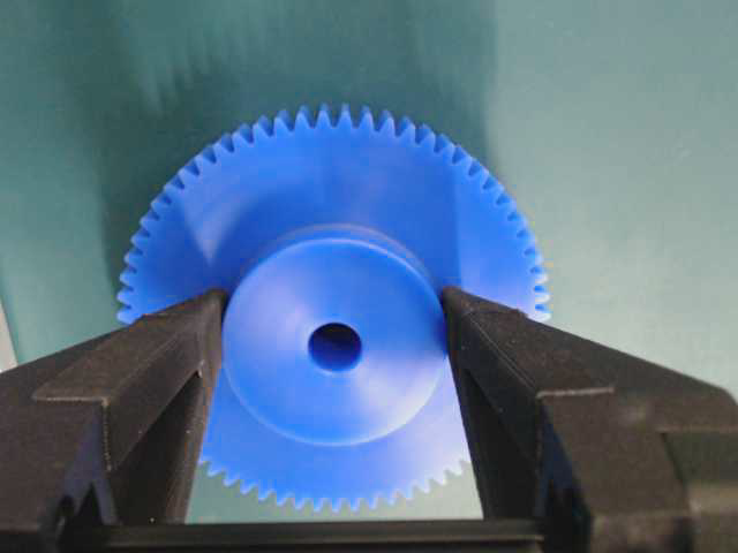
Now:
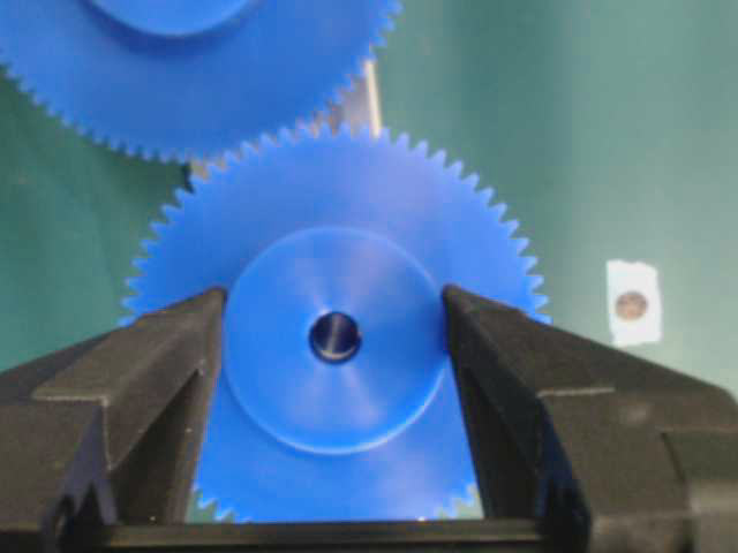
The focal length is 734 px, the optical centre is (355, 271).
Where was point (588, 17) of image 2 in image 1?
out of view
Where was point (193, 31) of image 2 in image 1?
out of view
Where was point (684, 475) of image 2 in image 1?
on the gripper
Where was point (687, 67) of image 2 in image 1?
out of view
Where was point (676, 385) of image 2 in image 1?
on the gripper
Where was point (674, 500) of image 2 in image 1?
on the gripper
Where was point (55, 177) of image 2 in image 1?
out of view
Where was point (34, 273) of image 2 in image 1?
out of view
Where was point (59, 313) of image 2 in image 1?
out of view
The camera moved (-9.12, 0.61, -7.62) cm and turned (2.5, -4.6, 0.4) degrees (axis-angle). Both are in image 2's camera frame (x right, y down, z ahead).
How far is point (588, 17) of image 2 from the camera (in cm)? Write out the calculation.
Match in image 1: out of view, so can't triangulate
Depth ≈ 23.7 cm
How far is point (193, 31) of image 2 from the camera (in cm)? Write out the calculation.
Match in image 1: out of view, so can't triangulate
Depth ≈ 18.4 cm
